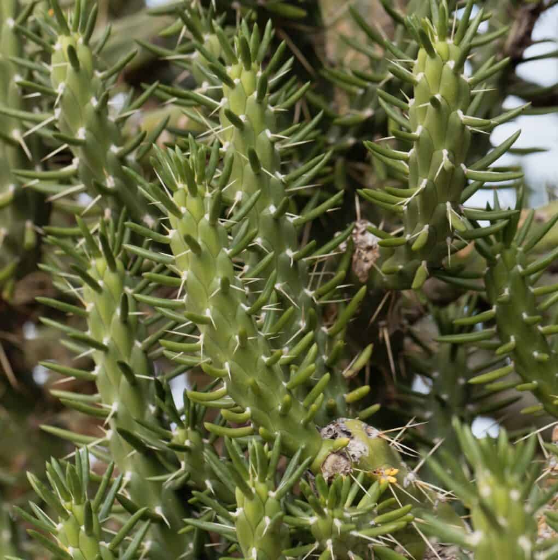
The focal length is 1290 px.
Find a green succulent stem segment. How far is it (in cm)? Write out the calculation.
Pixel: (265, 180)
Endpoints: (215, 23), (330, 418)
Apparent size = √((330 − 215)² + (418 − 23)²) = 411 px
Real size ≈ 19.0 cm
Depth = focal length × real size / apparent size = 1290 × 19.0 / 411 = 59.6 cm
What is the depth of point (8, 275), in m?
0.730
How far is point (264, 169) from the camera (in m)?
0.589
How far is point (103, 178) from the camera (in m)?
0.653
